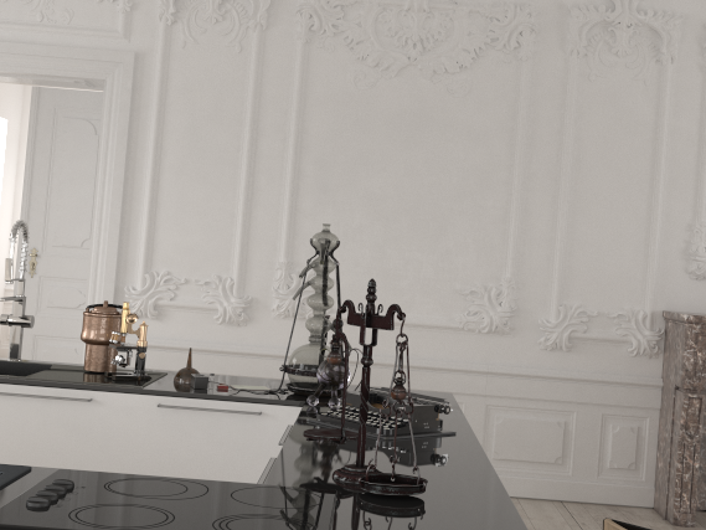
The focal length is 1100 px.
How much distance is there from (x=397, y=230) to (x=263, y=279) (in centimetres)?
90

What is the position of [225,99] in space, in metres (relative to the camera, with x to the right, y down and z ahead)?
(-0.81, -1.04, 6.93)

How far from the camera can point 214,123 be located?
22.7 ft

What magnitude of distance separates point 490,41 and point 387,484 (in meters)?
4.86

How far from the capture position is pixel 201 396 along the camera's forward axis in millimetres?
3997

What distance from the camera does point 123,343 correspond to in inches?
168

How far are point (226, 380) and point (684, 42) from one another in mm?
4020

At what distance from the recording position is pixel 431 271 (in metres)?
6.90

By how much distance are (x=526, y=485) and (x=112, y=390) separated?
359 cm

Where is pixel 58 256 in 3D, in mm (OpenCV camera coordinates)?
(-1994, -62, 7525)

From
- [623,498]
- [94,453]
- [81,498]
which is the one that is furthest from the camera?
[623,498]

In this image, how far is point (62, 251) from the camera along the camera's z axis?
753 centimetres

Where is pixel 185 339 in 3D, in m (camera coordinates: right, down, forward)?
(-1.05, 0.46, 6.94)

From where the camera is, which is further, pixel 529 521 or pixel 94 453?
pixel 529 521

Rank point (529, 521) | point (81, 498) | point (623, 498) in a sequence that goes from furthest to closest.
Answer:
point (623, 498), point (529, 521), point (81, 498)

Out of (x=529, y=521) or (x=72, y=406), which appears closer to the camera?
(x=72, y=406)

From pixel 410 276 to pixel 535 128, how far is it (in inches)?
48.3

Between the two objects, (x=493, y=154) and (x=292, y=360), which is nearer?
(x=292, y=360)

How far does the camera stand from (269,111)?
22.7 ft

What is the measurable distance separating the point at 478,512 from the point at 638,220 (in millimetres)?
4793

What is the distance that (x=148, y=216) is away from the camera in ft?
22.7

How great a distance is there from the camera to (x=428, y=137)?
690cm

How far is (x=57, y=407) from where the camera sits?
4.01 meters
